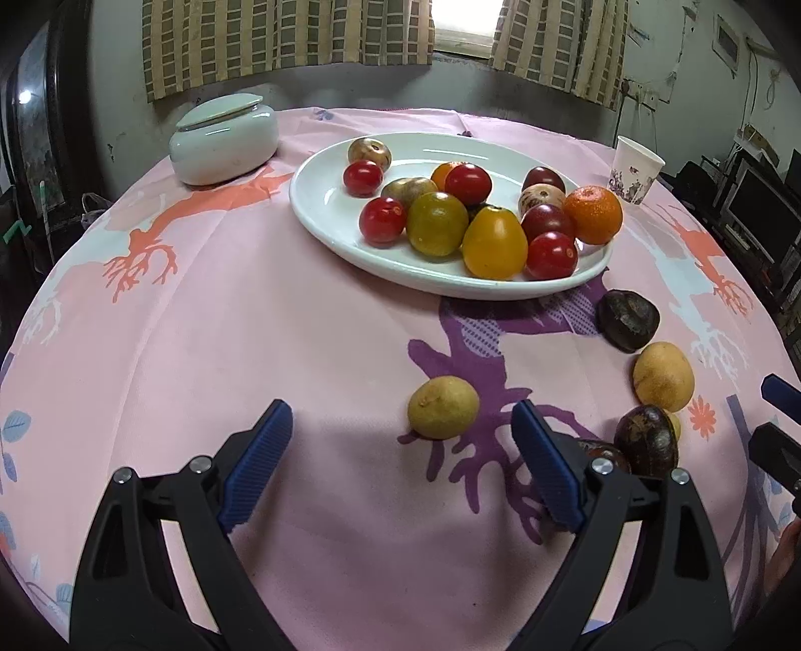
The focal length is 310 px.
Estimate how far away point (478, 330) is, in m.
0.16
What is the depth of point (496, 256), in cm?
15.8
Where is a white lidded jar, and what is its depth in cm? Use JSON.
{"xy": [223, 140], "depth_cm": 23.8}
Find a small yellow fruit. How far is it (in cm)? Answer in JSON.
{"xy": [443, 408], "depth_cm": 11.1}
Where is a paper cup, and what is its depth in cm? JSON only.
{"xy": [636, 171], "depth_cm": 26.1}
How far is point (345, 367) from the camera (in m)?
0.14
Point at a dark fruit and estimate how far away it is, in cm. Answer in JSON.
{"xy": [627, 321], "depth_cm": 15.0}
